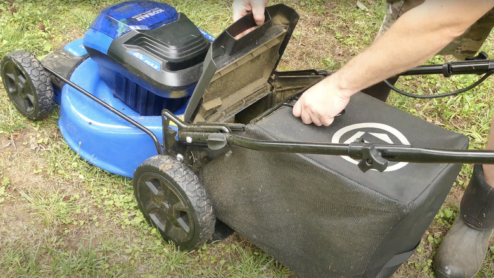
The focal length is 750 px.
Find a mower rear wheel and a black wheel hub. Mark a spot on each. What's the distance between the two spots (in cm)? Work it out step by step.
Mower rear wheel: at (174, 201), depth ~ 185.7 cm
Black wheel hub: at (165, 207), depth ~ 188.7 cm
Difference across the image ~ 3.1 cm
Depth difference = 188.7 - 185.7 = 3.0 cm
Distance = sqrt(difference across the image**2 + depth difference**2) = sqrt(3.1**2 + 3.0**2) = 4.3 cm
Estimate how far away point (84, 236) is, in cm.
203.1
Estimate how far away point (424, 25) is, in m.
1.495
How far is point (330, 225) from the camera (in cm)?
163.9
